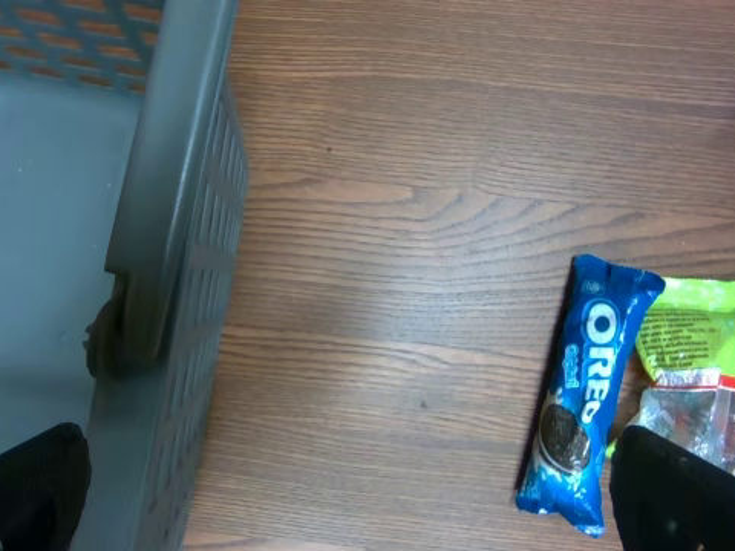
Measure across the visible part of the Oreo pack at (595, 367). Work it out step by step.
True size: about 18.7 cm
Edge pixels: (560, 511), (621, 266)
Size in the image = sqrt((621 - 560)^2 + (511 - 266)^2) = 252 px
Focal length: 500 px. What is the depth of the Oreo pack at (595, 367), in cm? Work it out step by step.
Depth = focal length * true size / size in the image = 500 * 18.7 / 252 = 37.1 cm
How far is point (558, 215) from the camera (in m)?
0.40
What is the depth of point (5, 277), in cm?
37.8
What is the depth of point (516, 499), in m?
0.38
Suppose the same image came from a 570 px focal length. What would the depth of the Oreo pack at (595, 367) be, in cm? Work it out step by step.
Depth = focal length * true size / size in the image = 570 * 18.7 / 252 = 42.3 cm
